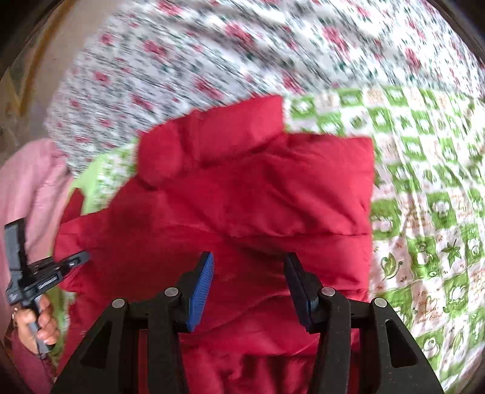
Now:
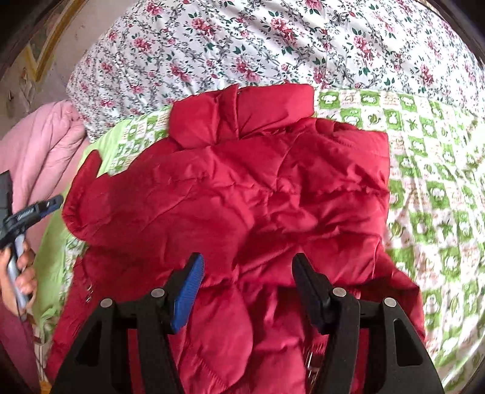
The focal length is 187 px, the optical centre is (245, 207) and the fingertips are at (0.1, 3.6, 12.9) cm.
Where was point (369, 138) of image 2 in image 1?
[343, 148]
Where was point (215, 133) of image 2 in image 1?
[179, 166]
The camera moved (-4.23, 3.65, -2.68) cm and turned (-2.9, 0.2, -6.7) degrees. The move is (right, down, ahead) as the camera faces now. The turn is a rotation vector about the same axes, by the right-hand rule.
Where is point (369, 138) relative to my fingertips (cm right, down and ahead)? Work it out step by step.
Same point in image 1: (343, 148)
Lens distortion: too large to triangulate
Depth ~ 16.1 cm
Right of the camera ~ 13.4 cm
Down from the camera ~ -7.5 cm
From the fingertips = (right, down, depth) - fingertips = (13.4, -7.5, 16.1) - (0.1, 3.6, 12.9) = (13.3, -11.1, 3.2) cm
Is that point where the fingertips would close? no
